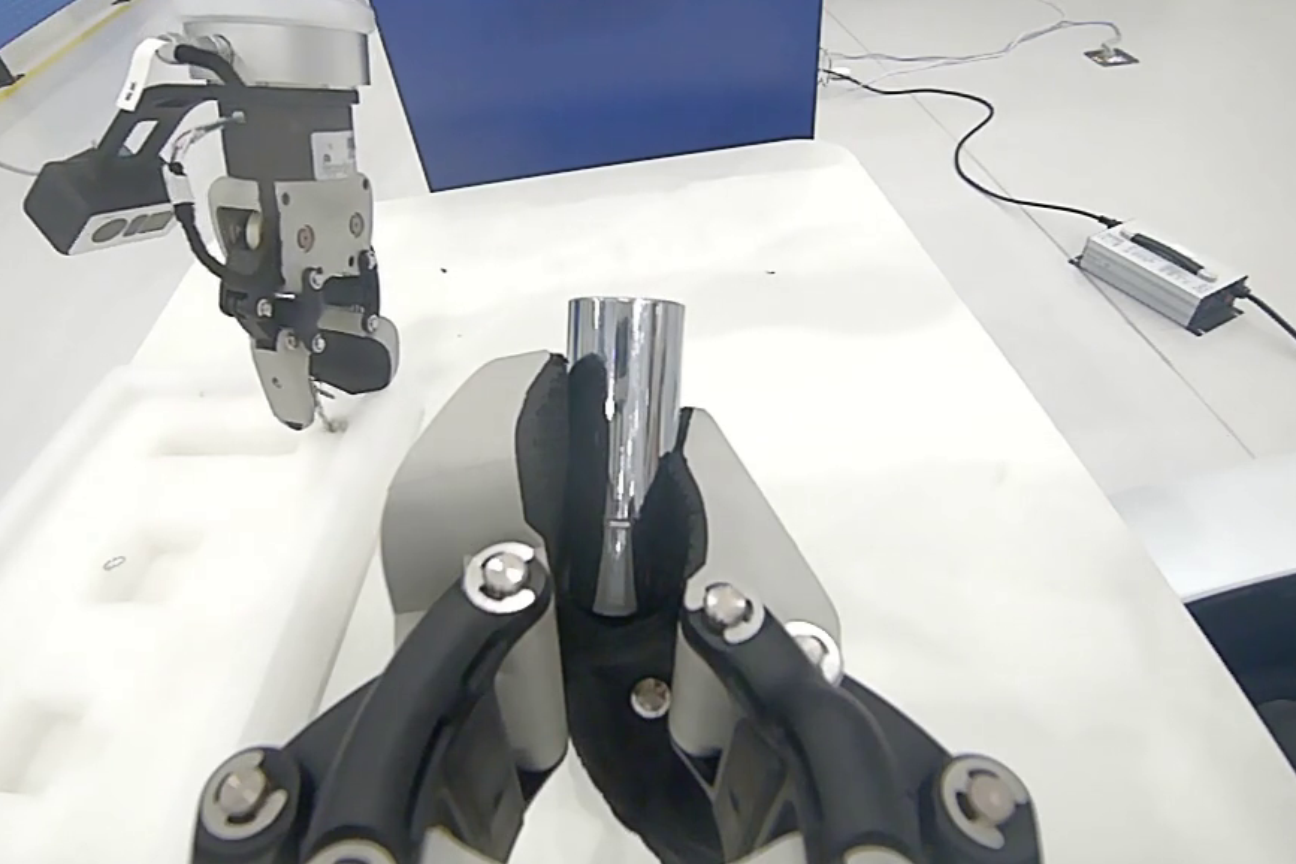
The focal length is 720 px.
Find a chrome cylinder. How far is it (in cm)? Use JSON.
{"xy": [631, 338], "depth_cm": 11.4}
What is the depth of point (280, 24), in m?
0.27
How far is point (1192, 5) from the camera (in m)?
2.40
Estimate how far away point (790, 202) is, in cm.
57.8
